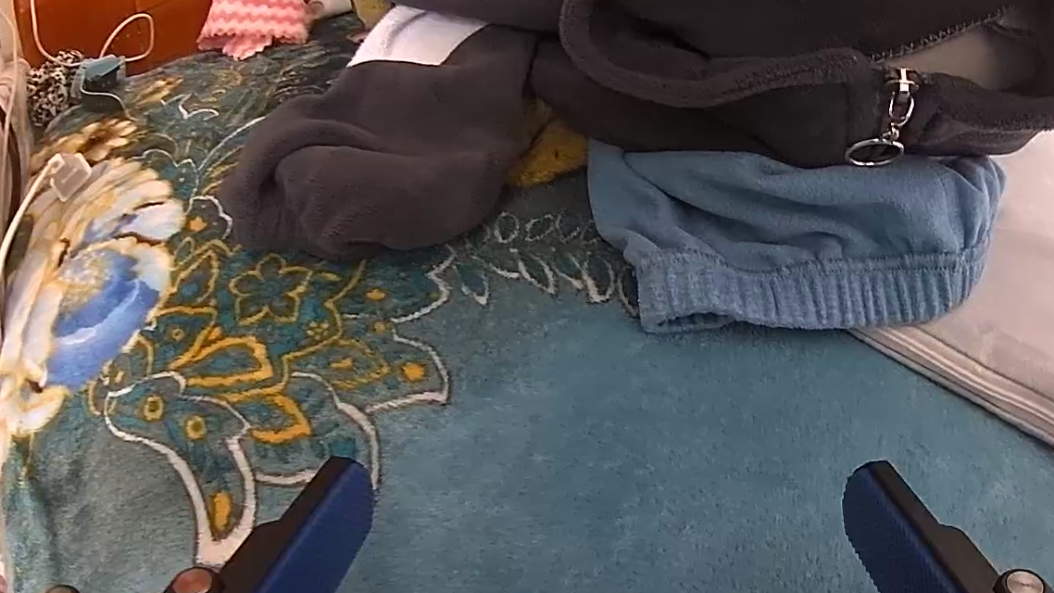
In this image, is the blue knit garment narrower than 90 millimeters? Answer: Yes
which of the blue knit garment and the dark grey fleece jacket does the camera see from farther away Answer: blue knit garment
In this picture, how far from the camera is the teal floral blanket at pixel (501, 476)? Answer in millimeters. Answer: 144
